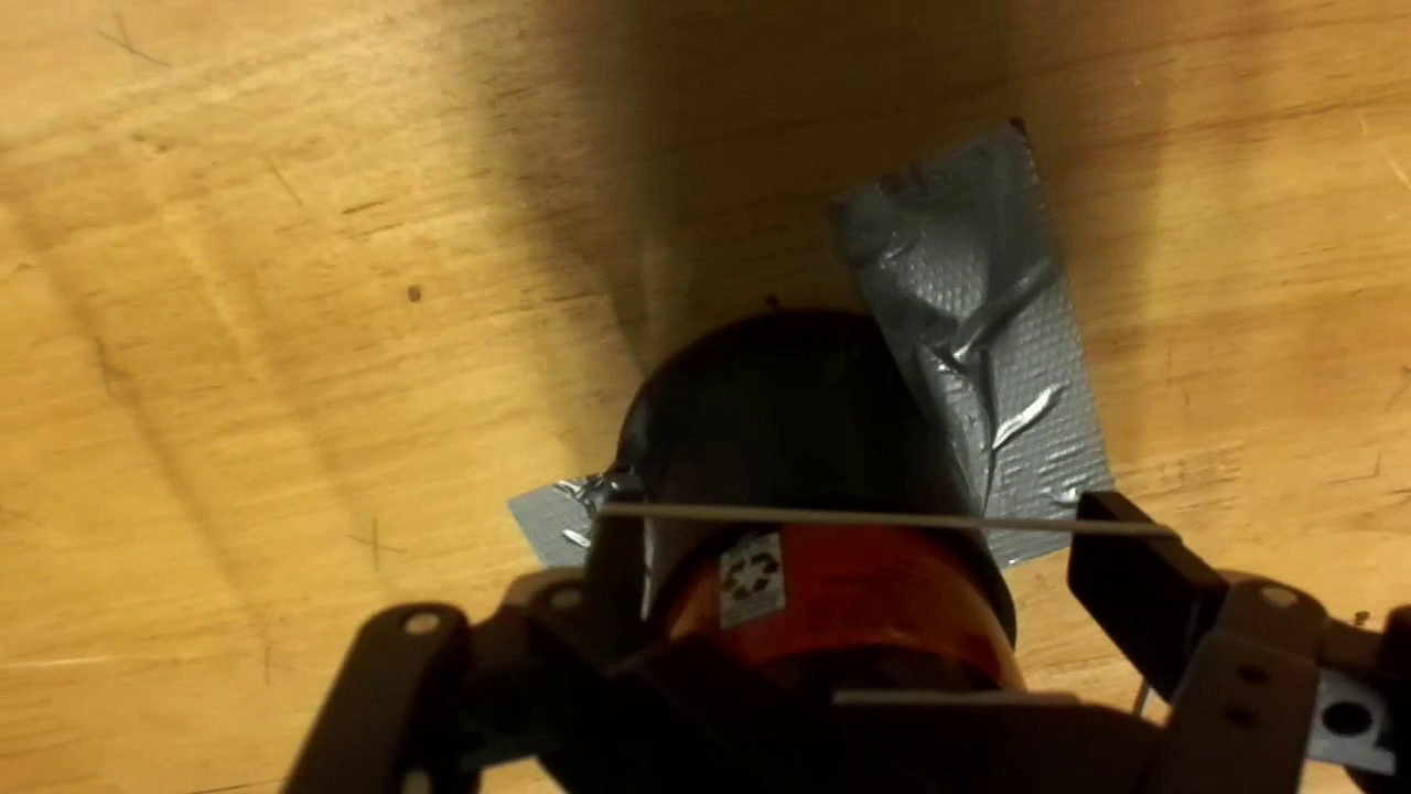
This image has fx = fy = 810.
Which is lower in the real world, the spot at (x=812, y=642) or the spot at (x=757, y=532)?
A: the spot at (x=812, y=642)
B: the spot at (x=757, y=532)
B: the spot at (x=757, y=532)
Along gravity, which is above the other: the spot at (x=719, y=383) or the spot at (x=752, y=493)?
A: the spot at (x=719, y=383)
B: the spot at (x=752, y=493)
B: the spot at (x=752, y=493)
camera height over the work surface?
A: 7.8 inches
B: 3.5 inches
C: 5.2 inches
A: 7.8 inches
